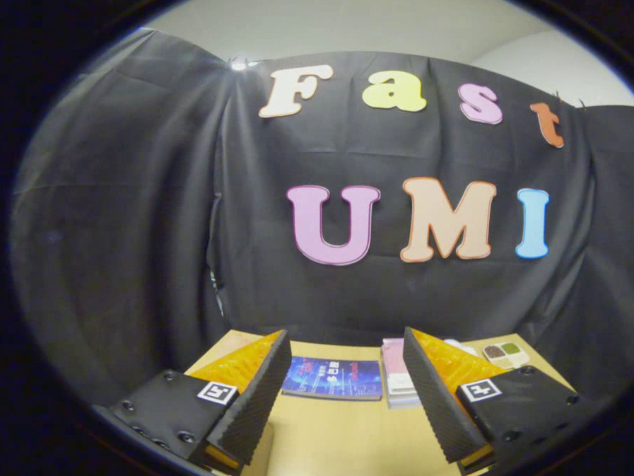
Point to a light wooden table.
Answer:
[333, 435]

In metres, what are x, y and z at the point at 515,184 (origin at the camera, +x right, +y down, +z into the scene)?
(0.711, -0.241, 0.596)

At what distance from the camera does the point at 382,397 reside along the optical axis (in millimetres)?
433

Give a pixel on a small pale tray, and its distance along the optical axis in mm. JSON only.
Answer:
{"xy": [507, 353], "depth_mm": 462}

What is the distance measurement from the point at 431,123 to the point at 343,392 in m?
0.98

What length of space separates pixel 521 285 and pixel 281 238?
928mm

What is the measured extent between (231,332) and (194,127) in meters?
0.87

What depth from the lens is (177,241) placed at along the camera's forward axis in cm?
72.4

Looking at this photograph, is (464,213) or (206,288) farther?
(206,288)

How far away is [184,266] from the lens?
2.434 ft

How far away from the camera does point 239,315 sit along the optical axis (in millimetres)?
838

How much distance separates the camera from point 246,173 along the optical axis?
2.570 ft

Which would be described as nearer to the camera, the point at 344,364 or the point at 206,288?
the point at 344,364

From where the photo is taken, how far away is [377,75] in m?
0.66

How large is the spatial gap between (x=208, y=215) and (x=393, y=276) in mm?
713

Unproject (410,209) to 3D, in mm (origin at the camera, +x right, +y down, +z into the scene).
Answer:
(295, -107, 694)

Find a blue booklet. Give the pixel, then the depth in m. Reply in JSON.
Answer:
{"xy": [333, 378], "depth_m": 0.492}

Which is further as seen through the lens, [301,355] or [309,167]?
[309,167]

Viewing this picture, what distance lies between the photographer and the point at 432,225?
26.97 inches

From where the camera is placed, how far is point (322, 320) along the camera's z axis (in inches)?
31.40
